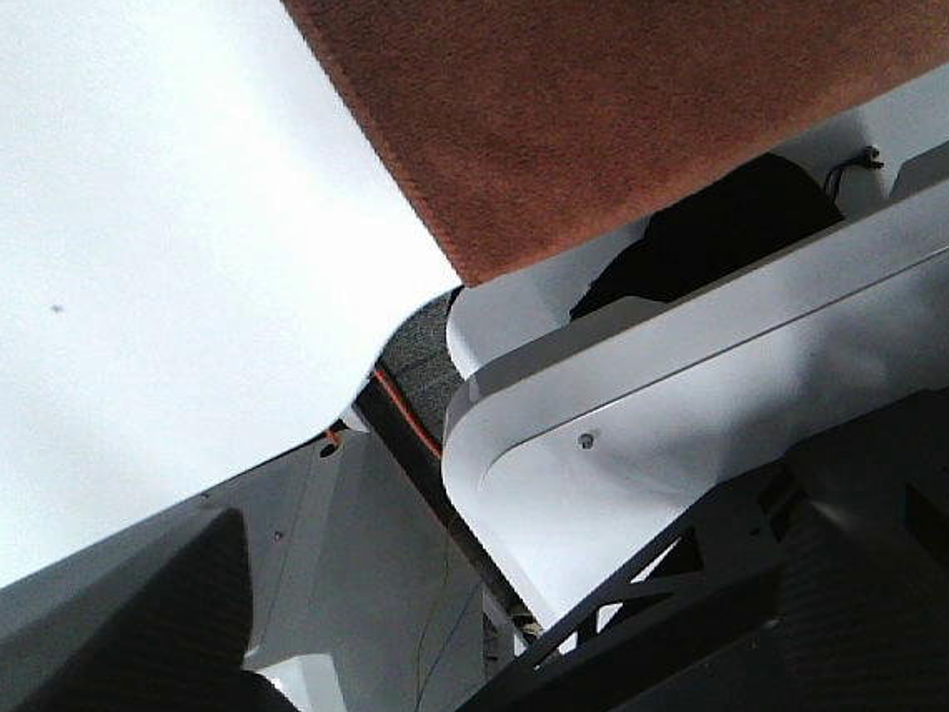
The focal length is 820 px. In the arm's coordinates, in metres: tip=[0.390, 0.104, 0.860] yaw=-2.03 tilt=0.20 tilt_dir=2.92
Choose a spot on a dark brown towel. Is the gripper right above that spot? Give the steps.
Dark brown towel: pixel (540, 117)
Spot straight below the gripper: (490, 224)
Offset right in the picture ~ 0.013 m
Offset up in the picture ~ 0.029 m
Picture right, in the arm's axes = (cos(yaw), sin(yaw)) = (cos(-2.03), sin(-2.03)) = (-0.443, -0.896)
Picture up, in the arm's axes = (-sin(yaw), cos(yaw)) = (0.896, -0.443)
Move = offset right * picture right + offset up * picture up = 0.013 * (-0.443, -0.896) + 0.029 * (0.896, -0.443) = (0.020, -0.024) m
New position = tip + move = (0.390, 0.104) + (0.020, -0.024) = (0.410, 0.080) m
Distance to move = sqrt(0.020**2 + (-0.024)**2) = 0.031 m
Lined up (within 0.02 m)? 0.031 >= 0.02, so no
